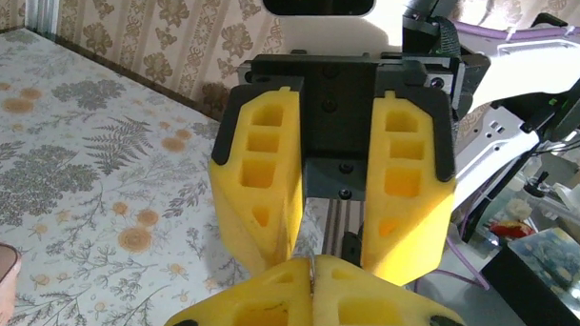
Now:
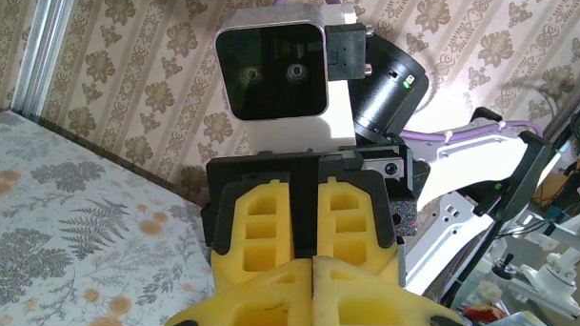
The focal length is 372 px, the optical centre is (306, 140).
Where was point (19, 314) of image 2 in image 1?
[53, 224]
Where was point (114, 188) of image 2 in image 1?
[136, 106]
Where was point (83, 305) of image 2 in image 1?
[112, 217]
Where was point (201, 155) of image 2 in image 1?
[221, 71]
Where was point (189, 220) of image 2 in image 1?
[212, 137]
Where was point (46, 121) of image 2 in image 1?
[62, 39]
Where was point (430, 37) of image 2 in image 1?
out of view
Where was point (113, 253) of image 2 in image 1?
[138, 168]
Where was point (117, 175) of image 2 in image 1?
[138, 93]
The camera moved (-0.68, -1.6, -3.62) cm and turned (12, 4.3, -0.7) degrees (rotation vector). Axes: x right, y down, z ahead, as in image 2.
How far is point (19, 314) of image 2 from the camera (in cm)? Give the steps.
In image 1: (53, 224)
Lens distortion: small
With the camera's turn undone = (53, 224) rotated by (-12, -4.3, 0.7) degrees = (-14, 316)
Parallax in x = -14 - 19 = -33 px
Pixels from centre = -14 - 306 = -320 px
Depth = (focal length · move right - pixels from centre · move ahead) / parallax = (372 · (-0.68) - (-320) · (-3.62)) / (-33) = (-252.96 - 1158.4) / (-33) = -1411.36 / (-33) = 42.8 cm
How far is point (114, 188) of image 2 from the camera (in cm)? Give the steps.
In image 1: (136, 106)
Lens distortion: small
With the camera's turn undone = (136, 106) rotated by (-12, -4.3, 0.7) degrees = (100, 182)
Parallax in x = 100 - 114 = -14 px
Pixels from centre = 100 - 306 = -206 px
Depth = (focal length · move right - pixels from centre · move ahead) / parallax = (372 · (-0.68) - (-206) · (-3.62)) / (-14) = (-252.96 - 745.72) / (-14) = -998.68 / (-14) = 71.3 cm
